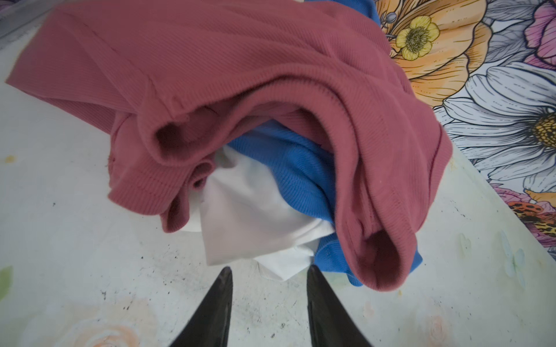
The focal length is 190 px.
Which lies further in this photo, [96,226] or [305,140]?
[96,226]

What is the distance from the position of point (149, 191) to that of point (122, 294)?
0.106 m

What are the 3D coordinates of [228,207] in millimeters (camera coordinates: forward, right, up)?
(102, -23, -20)

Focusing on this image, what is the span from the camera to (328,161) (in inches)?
4.83

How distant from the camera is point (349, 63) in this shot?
12.3cm

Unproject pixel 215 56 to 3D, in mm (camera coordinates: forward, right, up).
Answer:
(96, -28, 51)

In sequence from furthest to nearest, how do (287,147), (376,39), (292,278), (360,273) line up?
(292,278), (376,39), (360,273), (287,147)

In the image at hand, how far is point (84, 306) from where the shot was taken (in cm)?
13.1

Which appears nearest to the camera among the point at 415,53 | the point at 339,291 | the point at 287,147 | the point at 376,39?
the point at 287,147

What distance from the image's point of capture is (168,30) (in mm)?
101

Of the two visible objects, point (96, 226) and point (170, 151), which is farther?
point (96, 226)

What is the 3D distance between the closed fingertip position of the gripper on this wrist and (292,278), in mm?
117

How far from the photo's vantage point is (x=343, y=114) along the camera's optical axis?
0.092m

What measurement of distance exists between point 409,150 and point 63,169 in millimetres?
234

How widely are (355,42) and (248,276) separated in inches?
7.64

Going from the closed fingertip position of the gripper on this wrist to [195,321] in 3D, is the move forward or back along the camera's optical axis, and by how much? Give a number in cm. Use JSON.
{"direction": "back", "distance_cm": 3.1}

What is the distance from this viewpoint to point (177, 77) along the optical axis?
0.095m

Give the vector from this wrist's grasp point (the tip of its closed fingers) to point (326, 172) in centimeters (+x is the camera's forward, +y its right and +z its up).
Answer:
(2.8, 3.5, 4.8)

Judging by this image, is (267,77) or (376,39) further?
(376,39)

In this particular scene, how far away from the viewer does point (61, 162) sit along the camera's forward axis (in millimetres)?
140

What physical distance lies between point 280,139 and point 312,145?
2.0cm

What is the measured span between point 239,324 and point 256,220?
119 mm

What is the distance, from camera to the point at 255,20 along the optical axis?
4.52 inches

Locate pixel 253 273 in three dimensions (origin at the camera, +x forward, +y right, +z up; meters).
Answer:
(0.181, -0.017, -0.092)

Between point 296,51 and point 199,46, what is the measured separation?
49mm

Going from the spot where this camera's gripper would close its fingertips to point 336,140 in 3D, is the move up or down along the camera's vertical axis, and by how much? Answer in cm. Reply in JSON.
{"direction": "up", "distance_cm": 6.2}

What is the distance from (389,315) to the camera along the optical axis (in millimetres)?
240
